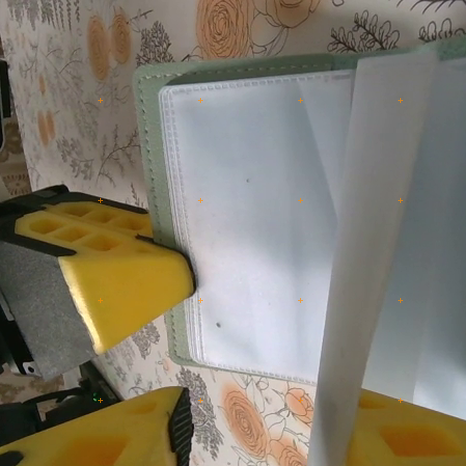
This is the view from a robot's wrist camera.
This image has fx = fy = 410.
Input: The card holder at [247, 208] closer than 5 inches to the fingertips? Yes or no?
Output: Yes.
